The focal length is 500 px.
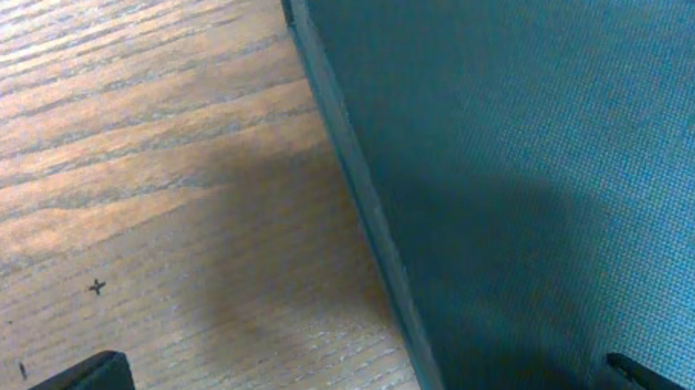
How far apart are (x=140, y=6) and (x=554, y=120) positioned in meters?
0.184

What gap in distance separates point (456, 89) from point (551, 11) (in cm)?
3.0

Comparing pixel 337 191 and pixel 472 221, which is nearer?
pixel 472 221

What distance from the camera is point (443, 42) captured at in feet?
0.370

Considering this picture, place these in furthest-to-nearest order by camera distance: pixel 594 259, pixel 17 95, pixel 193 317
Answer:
1. pixel 17 95
2. pixel 193 317
3. pixel 594 259

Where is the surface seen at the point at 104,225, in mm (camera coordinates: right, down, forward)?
(-93, 12, 192)

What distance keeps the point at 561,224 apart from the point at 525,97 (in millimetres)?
29

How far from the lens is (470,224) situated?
0.102m

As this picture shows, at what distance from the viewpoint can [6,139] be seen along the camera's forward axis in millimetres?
202

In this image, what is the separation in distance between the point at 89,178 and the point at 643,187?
189 millimetres

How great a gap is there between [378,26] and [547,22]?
0.126 ft

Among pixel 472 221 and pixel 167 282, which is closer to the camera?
pixel 472 221

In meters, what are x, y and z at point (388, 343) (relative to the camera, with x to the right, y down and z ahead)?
(0.015, 0.054, 0.178)

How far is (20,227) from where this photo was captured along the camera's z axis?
0.632 ft

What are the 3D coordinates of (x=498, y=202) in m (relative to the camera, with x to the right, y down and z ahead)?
(0.031, 0.002, 0.103)

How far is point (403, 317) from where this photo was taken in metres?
0.179

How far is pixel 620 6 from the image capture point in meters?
0.113

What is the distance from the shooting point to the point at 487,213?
0.102m

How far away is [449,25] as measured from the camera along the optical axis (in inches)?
4.49

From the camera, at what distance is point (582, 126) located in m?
0.106

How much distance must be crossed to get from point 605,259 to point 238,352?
12.9cm

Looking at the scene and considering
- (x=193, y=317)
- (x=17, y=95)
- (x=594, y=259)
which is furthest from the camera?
(x=17, y=95)
